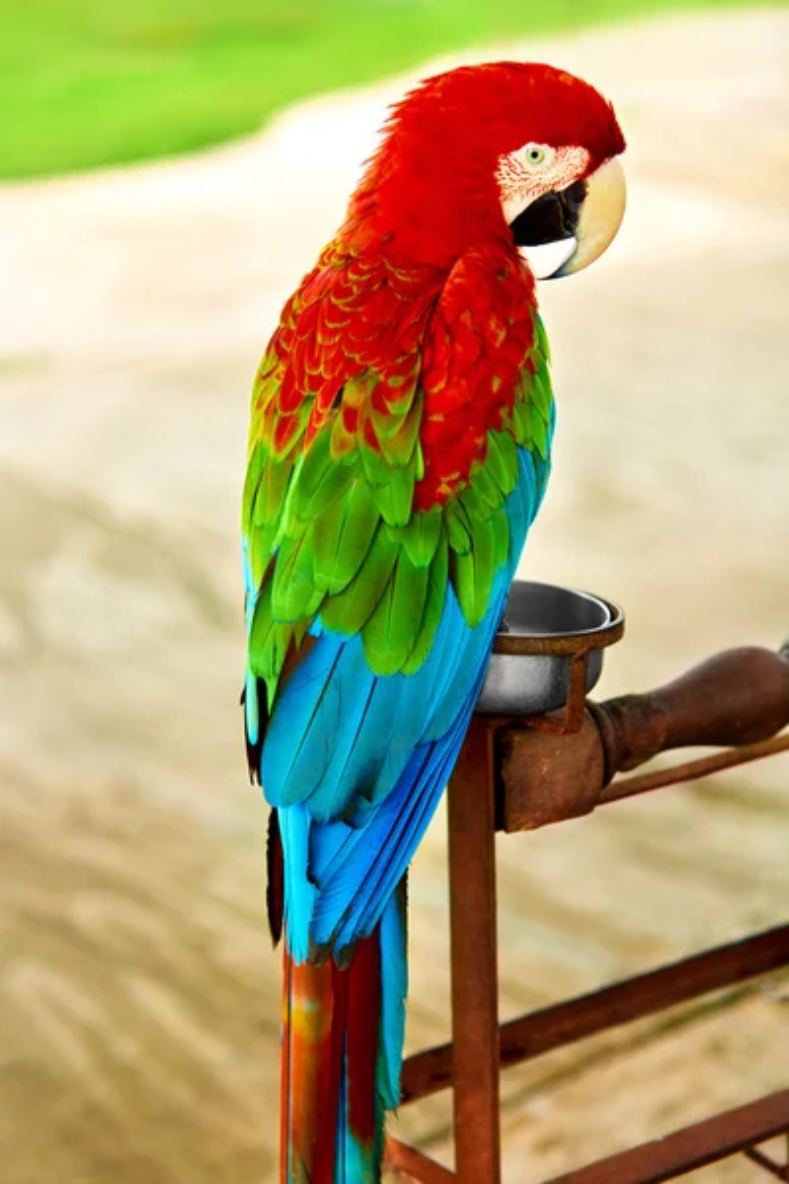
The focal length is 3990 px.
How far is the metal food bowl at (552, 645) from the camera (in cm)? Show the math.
Opposite edges: (566, 588), (528, 716)
Actual size ~ 7.4 cm
Apparent size = sqrt((566 - 528)**2 + (716 - 588)**2) = 134 px
Depth = focal length * actual size / apparent size = 3990 * 7.4 / 134 = 220.3 cm
